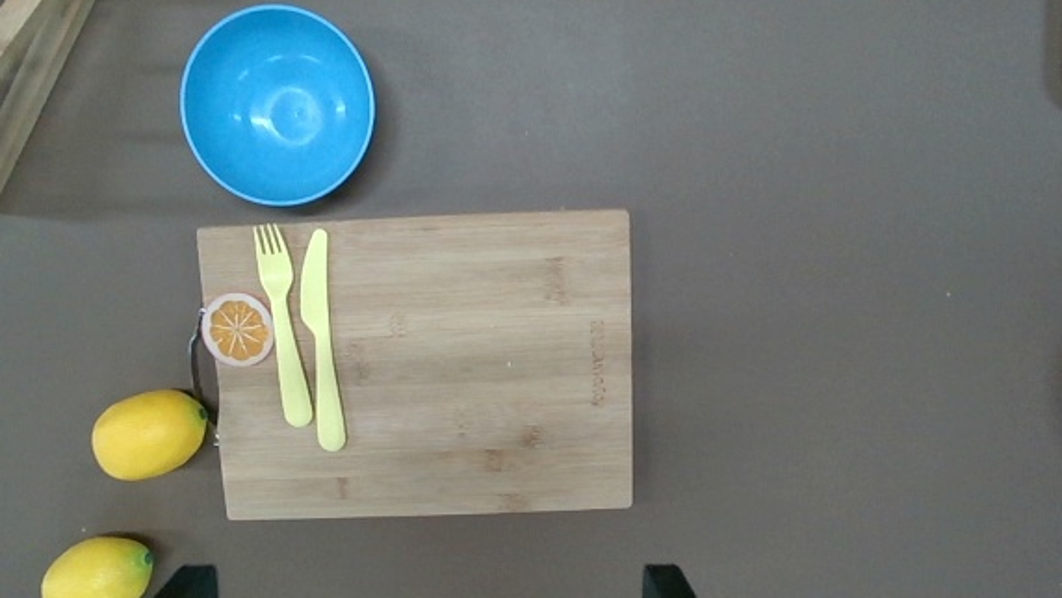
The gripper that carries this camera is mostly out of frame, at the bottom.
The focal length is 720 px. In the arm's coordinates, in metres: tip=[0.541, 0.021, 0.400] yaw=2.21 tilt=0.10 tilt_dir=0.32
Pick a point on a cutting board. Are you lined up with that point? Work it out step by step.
Cutting board: pixel (481, 327)
Spot straight below the gripper: (480, 294)
Gap right in the picture ≈ 0.000 m
Gap up in the picture ≈ -0.026 m
Picture right, in the arm's axes = (cos(yaw), sin(yaw)) = (cos(2.21), sin(2.21)) = (-0.597, 0.803)
Picture up, in the arm's axes = (-sin(yaw), cos(yaw)) = (-0.803, -0.597)
Move = gap right × picture right + gap up × picture up = 0.000 × (-0.597, 0.803) + (-0.026) × (-0.803, -0.597) = (0.021, 0.016) m
Goal = tip + move = (0.541, 0.021) + (0.021, 0.016) = (0.562, 0.037) m
Length of the move = √(0.021² + 0.016²) = 0.026 m
Lined up (within 0.02 m)? 0.026 ≥ 0.02, so no
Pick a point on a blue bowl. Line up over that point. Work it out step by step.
Blue bowl: pixel (275, 97)
Spot straight below the gripper: (480, 294)
Gap right in the picture ≈ -0.149 m
Gap up in the picture ≈ 0.150 m
Picture right, in the arm's axes = (cos(yaw), sin(yaw)) = (cos(2.21), sin(2.21)) = (-0.597, 0.803)
Picture up, in the arm's axes = (-sin(yaw), cos(yaw)) = (-0.803, -0.597)
Move = gap right × picture right + gap up × picture up = -0.149 × (-0.597, 0.803) + 0.150 × (-0.803, -0.597) = (-0.031, -0.209) m
Goal = tip + move = (0.541, 0.021) + (-0.031, -0.209) = (0.510, -0.188) m
Length of the move = √((-0.031)² + (-0.209)²) = 0.211 m
Lined up before the move (within 0.02 m)? 0.211 ≥ 0.02, so no
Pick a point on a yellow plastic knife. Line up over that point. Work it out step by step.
Yellow plastic knife: pixel (329, 411)
Spot straight below the gripper: (480, 294)
Gap right in the picture ≈ -0.120 m
Gap up in the picture ≈ -0.090 m
Picture right, in the arm's axes = (cos(yaw), sin(yaw)) = (cos(2.21), sin(2.21)) = (-0.597, 0.803)
Picture up, in the arm's axes = (-sin(yaw), cos(yaw)) = (-0.803, -0.597)
Move = gap right × picture right + gap up × picture up = -0.120 × (-0.597, 0.803) + (-0.090) × (-0.803, -0.597) = (0.144, -0.043) m
Goal = tip + move = (0.541, 0.021) + (0.144, -0.043) = (0.685, -0.022) m
Length of the move = √(0.144² + (-0.043)²) = 0.150 m
Lined up before the move (within 0.02 m)? 0.150 ≥ 0.02, so no
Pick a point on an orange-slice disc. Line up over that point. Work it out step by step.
Orange-slice disc: pixel (238, 324)
Spot straight below the gripper: (480, 294)
Gap right in the picture ≈ -0.188 m
Gap up in the picture ≈ -0.020 m
Picture right, in the arm's axes = (cos(yaw), sin(yaw)) = (cos(2.21), sin(2.21)) = (-0.597, 0.803)
Picture up, in the arm's axes = (-sin(yaw), cos(yaw)) = (-0.803, -0.597)
Move = gap right × picture right + gap up × picture up = -0.188 × (-0.597, 0.803) + (-0.020) × (-0.803, -0.597) = (0.128, -0.139) m
Goal = tip + move = (0.541, 0.021) + (0.128, -0.139) = (0.669, -0.118) m
Length of the move = √(0.128² + (-0.139)²) = 0.189 m
Lined up before the move (within 0.02 m)? 0.189 ≥ 0.02, so no
